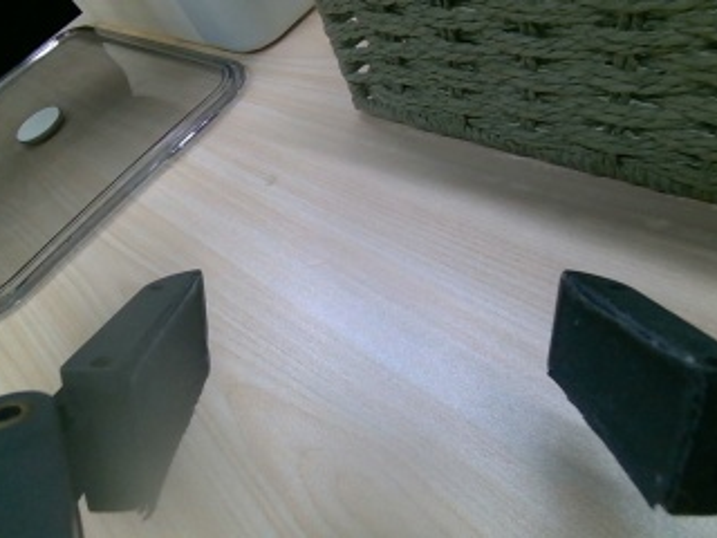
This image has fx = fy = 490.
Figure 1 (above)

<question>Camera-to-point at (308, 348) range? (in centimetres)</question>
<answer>16.5 cm.</answer>
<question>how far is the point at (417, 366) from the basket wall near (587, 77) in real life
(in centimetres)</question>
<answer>9.7 cm.</answer>
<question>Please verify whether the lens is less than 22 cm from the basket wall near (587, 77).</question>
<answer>Yes.</answer>
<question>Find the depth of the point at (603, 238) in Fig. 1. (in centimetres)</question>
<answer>15.2 cm.</answer>
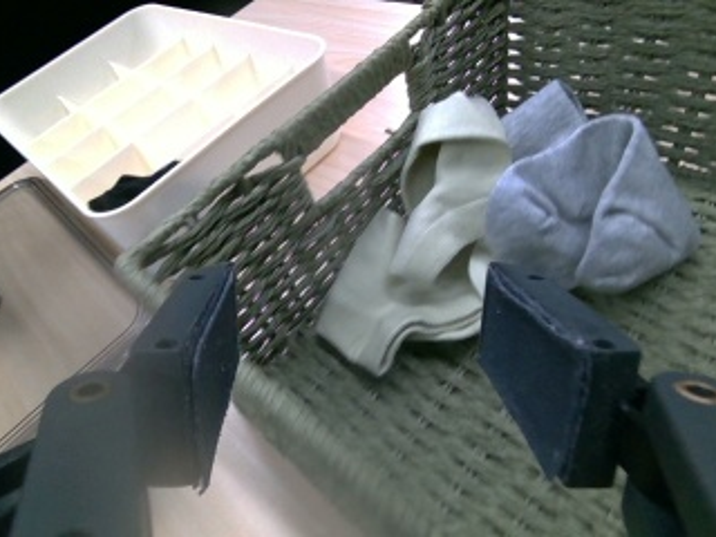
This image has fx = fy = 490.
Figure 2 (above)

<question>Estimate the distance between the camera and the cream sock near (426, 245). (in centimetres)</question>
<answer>23.0 cm.</answer>
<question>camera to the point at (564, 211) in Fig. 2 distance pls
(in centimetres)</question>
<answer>22.1 cm.</answer>
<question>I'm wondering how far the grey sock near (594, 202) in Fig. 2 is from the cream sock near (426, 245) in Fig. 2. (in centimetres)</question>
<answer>7.5 cm.</answer>
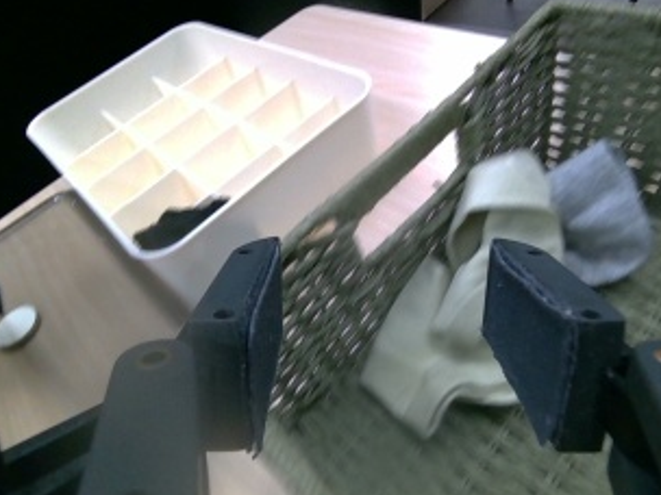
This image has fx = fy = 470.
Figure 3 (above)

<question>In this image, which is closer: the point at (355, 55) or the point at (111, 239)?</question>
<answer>The point at (111, 239).</answer>
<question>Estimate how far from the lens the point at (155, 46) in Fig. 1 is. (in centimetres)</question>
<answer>35.3 cm.</answer>
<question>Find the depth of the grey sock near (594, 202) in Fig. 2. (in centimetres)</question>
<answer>22.3 cm.</answer>
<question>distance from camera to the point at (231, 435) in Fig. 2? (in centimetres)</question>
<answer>24.8 cm.</answer>
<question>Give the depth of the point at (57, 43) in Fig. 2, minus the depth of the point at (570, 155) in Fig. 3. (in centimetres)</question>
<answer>78.1 cm.</answer>
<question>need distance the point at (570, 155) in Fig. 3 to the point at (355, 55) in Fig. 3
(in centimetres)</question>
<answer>28.9 cm.</answer>
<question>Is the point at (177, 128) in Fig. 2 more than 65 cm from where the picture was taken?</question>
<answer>No.</answer>
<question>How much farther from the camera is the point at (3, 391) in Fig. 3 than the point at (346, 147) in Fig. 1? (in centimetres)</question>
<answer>12.4 cm.</answer>
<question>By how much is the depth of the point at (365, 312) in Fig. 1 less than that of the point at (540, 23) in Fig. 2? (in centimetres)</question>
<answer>11.3 cm.</answer>
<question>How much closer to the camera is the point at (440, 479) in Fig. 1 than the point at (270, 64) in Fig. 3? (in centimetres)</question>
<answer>29.2 cm.</answer>
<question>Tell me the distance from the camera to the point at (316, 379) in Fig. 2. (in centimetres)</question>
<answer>25.2 cm.</answer>
